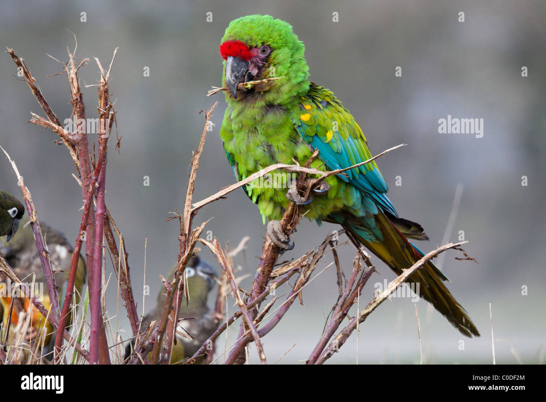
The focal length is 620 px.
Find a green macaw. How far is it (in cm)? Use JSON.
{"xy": [309, 130], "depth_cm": 89.1}
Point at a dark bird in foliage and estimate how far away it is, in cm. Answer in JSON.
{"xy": [189, 312], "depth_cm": 120.5}
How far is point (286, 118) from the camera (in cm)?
89.2
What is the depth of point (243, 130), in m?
0.90
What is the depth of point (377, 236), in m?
0.94
